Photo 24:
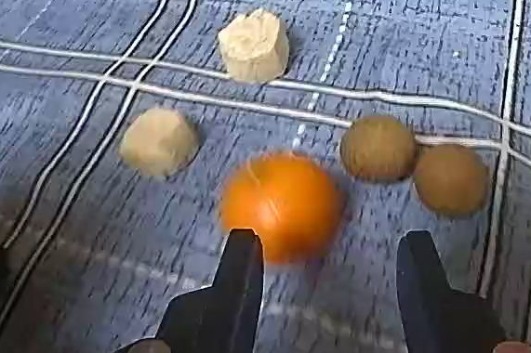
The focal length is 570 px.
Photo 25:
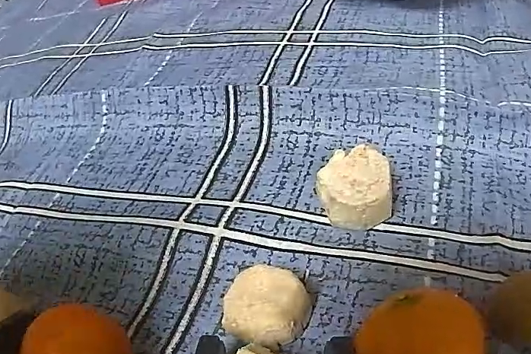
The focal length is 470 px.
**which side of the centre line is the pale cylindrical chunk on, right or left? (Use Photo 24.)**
Left

